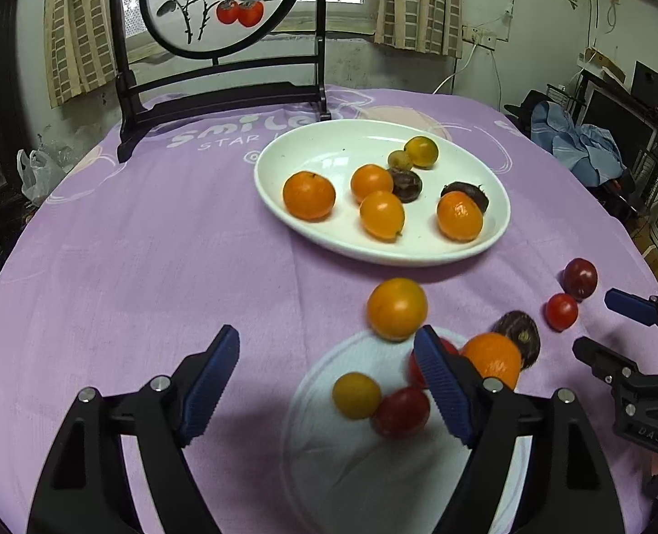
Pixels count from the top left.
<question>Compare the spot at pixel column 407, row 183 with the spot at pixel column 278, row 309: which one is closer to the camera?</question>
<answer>Going with the spot at pixel column 278, row 309.</answer>
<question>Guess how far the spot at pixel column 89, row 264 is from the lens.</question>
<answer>About 19.5 cm.</answer>
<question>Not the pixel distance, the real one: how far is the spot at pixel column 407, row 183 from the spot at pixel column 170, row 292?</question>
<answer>I'd say 22.3 cm.</answer>
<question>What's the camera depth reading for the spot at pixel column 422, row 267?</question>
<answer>21.3 cm or so.</answer>
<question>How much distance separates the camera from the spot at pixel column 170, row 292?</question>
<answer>Around 18.7 cm.</answer>
